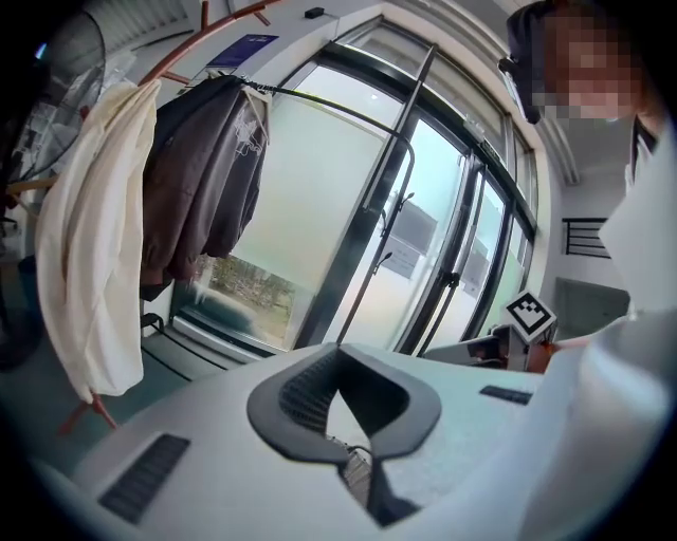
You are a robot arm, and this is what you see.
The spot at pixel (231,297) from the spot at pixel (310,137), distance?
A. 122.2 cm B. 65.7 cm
A
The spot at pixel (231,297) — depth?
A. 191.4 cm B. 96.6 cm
B
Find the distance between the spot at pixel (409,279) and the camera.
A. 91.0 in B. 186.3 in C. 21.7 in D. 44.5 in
D
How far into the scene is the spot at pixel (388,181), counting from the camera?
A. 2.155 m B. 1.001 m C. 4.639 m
B
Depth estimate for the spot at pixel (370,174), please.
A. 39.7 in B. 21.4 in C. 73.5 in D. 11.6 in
A
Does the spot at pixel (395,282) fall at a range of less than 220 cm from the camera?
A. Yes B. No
A
